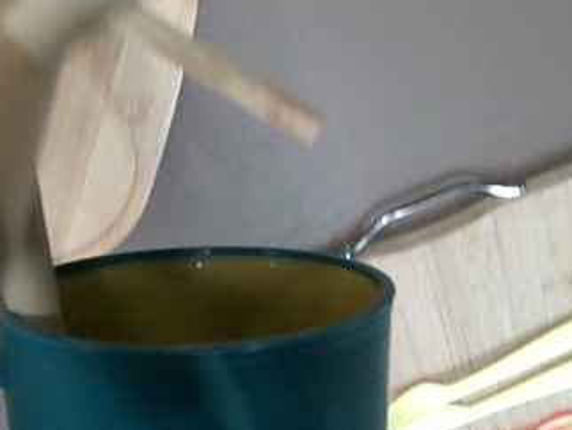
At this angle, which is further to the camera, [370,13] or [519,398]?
[519,398]

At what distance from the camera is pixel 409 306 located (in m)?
0.427

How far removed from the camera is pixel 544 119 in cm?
40.4

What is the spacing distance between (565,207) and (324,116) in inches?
6.21

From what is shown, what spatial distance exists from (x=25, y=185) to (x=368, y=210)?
341mm

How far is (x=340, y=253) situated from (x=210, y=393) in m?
0.315

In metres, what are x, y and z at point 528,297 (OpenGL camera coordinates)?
(0.153, -0.053, -0.443)

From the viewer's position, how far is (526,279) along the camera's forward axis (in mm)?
435

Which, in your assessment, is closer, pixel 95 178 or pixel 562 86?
pixel 95 178

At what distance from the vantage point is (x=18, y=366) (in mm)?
114

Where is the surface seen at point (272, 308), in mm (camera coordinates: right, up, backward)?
(-3, -22, -165)

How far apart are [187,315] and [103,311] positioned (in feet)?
0.067

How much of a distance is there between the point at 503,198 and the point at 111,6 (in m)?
0.356

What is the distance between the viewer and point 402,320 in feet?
1.415

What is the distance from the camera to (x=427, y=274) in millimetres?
419

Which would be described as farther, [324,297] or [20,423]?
[324,297]

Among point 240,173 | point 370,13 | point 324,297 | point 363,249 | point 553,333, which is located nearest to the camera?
point 324,297

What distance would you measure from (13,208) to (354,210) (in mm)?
348

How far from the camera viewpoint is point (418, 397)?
458 mm

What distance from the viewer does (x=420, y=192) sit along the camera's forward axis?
0.409 meters

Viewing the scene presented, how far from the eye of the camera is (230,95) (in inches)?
14.12

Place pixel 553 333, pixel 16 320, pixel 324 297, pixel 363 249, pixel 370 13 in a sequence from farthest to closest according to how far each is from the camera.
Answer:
pixel 553 333 → pixel 363 249 → pixel 370 13 → pixel 324 297 → pixel 16 320

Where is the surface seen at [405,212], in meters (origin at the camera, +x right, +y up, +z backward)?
(0.070, 0.001, -0.410)
